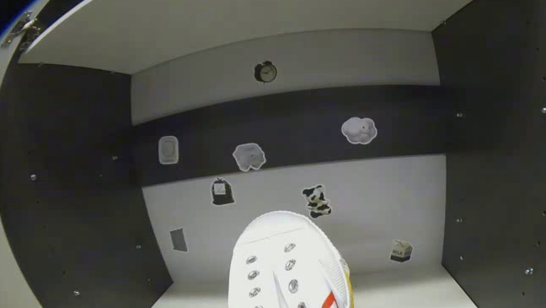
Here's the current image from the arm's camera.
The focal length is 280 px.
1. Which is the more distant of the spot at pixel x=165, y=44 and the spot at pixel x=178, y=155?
the spot at pixel x=178, y=155
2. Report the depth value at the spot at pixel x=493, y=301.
about 7.2 inches
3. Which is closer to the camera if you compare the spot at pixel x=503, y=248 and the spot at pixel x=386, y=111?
the spot at pixel x=503, y=248
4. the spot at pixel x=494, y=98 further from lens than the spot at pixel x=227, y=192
no
